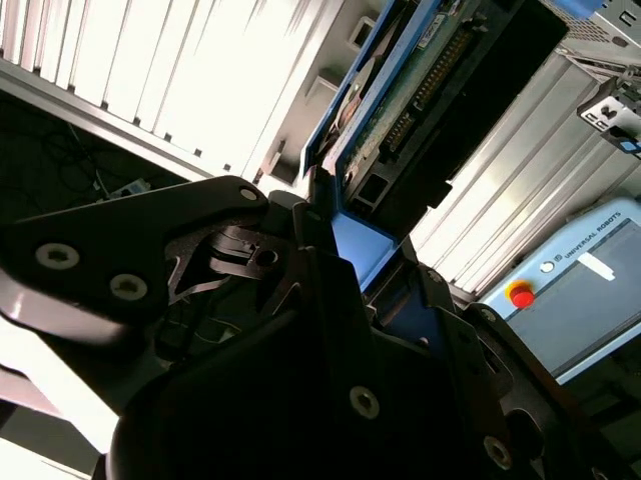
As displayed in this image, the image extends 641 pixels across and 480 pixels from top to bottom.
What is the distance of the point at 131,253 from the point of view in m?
0.075

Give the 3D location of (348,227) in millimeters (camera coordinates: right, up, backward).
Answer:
(9, 3, -130)

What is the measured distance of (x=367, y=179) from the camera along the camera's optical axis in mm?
129

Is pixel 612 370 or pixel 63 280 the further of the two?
pixel 612 370

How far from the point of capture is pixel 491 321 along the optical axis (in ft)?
0.396

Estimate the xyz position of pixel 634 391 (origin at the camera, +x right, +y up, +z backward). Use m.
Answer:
(1.489, -0.727, -1.853)

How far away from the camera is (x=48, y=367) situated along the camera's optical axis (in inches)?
2.60

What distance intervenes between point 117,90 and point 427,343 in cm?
48.5

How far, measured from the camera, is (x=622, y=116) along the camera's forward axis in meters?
0.326

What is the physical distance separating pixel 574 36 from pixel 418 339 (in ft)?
1.143

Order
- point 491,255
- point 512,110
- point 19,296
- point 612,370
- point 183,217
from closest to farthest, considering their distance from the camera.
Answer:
point 19,296 → point 183,217 → point 512,110 → point 491,255 → point 612,370

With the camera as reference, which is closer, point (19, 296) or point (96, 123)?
point (19, 296)

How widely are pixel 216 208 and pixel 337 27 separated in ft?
1.260

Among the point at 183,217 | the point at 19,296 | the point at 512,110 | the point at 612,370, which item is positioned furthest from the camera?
the point at 612,370

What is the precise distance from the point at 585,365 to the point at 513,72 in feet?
2.182

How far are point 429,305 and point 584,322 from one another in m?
0.590

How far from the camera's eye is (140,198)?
0.088m

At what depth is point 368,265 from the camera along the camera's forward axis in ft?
0.449

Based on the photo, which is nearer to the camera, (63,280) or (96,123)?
(63,280)

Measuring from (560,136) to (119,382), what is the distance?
1.764 ft

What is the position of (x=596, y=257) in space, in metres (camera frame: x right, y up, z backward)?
(0.363, -0.026, -0.514)

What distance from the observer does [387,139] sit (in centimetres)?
12.4

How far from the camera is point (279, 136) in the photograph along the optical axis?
47.4 cm
